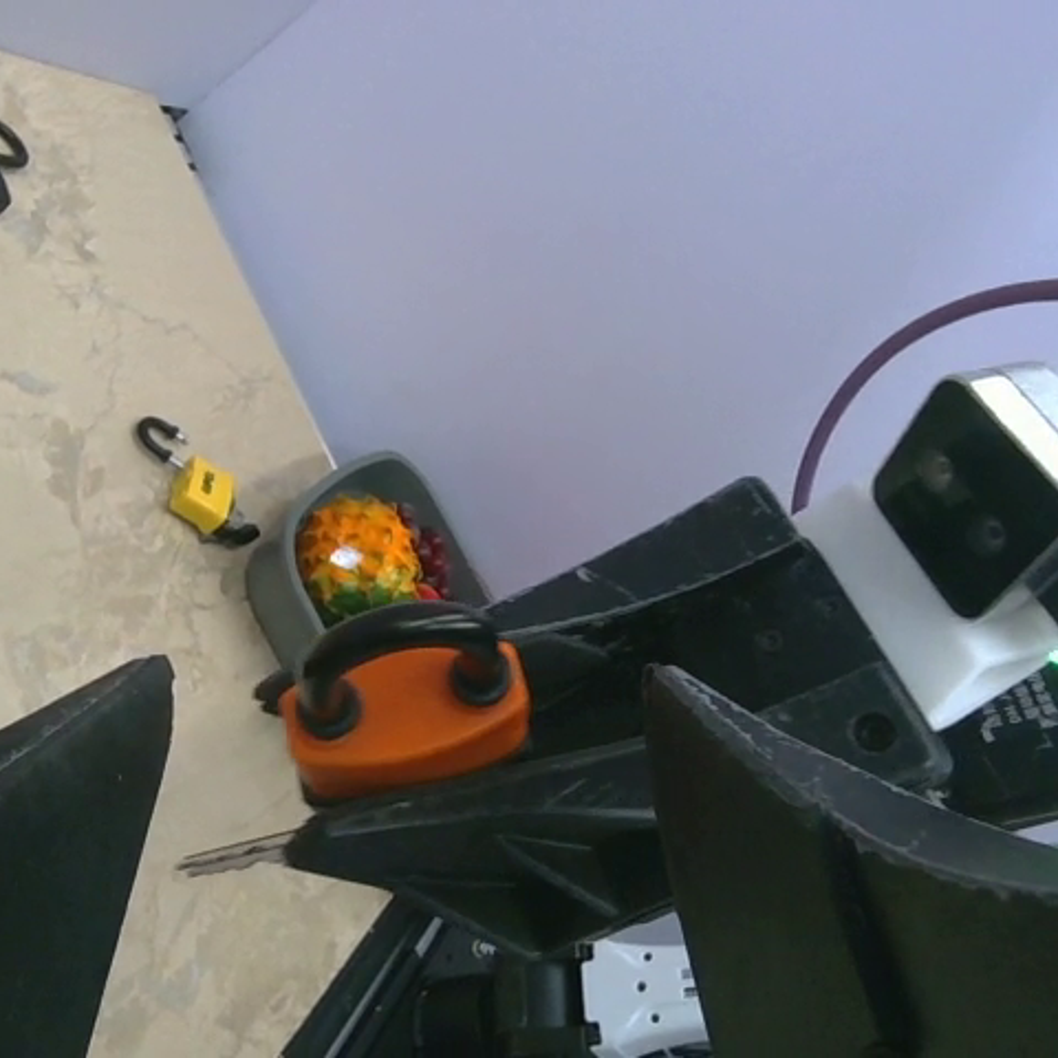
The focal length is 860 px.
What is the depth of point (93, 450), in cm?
57.0
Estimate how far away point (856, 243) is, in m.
0.661
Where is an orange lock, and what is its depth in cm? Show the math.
Location: (408, 695)
Opposite edges: (285, 721), (521, 668)
Size in pixels = sqrt((521 - 285)^2 + (721 - 668)^2) = 242 px
True size ≈ 4.3 cm
Depth = focal length * true size / size in pixels = 860 * 4.3 / 242 = 15.3 cm
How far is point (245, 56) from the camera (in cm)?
79.6
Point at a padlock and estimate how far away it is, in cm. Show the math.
Location: (203, 490)
Opposite edges: (137, 438), (255, 538)
Size in pixels = sqrt((255 - 137)^2 + (538 - 438)^2) = 155 px
True size ≈ 10.9 cm
Depth = focal length * true size / size in pixels = 860 * 10.9 / 155 = 60.5 cm
